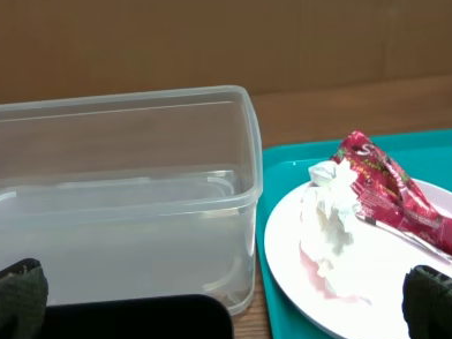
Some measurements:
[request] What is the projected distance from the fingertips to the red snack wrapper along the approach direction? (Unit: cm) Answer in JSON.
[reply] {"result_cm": 19.7}
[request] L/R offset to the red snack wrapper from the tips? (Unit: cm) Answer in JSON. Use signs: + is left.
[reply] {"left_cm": -14.6}
